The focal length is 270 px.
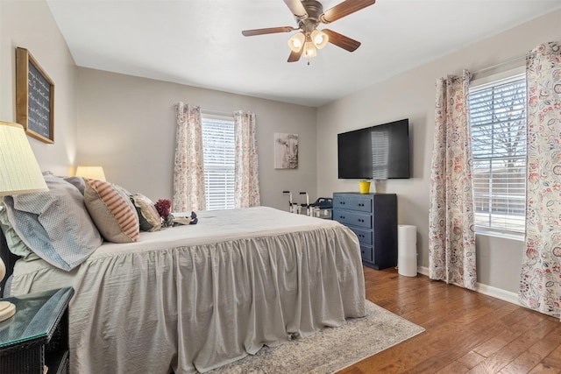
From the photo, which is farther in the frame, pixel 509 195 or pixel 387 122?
pixel 387 122

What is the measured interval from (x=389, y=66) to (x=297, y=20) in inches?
71.6

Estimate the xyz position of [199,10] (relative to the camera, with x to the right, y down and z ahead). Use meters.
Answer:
(-0.67, -1.47, 2.21)

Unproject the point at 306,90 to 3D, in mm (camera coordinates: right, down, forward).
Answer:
(411, -1534, 4227)

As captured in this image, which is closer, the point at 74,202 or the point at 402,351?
the point at 74,202

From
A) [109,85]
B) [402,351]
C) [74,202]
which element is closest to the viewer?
[74,202]

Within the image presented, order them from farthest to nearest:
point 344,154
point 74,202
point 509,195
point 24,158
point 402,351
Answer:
1. point 344,154
2. point 509,195
3. point 402,351
4. point 74,202
5. point 24,158

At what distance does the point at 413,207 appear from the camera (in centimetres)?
343

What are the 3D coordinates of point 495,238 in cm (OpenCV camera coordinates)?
(214, 51, 264)

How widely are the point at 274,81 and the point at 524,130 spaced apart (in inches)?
113

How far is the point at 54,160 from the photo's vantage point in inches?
93.7

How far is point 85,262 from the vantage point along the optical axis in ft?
4.44

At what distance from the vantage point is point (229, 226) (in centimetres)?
206

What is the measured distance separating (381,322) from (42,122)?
10.0 ft

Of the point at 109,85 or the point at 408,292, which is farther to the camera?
the point at 109,85

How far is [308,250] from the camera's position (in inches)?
78.4

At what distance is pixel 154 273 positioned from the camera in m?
1.49

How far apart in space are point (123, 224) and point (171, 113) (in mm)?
2699

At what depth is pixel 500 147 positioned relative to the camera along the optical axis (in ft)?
8.66

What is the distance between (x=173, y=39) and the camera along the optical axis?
8.77 feet

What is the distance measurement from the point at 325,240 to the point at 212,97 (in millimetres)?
3080

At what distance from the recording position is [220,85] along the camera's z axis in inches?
156

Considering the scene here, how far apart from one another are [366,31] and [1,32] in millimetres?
2659
